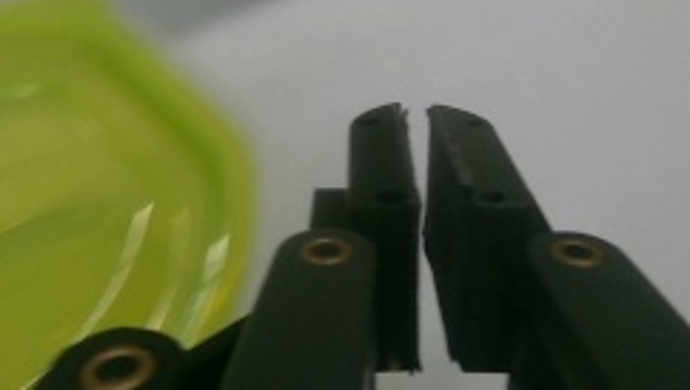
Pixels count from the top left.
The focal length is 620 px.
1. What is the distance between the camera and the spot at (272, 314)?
2.7in
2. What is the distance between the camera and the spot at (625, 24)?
8.5in
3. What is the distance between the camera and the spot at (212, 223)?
6.7in
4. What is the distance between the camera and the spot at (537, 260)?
3.0in
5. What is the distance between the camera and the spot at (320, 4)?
8.5in
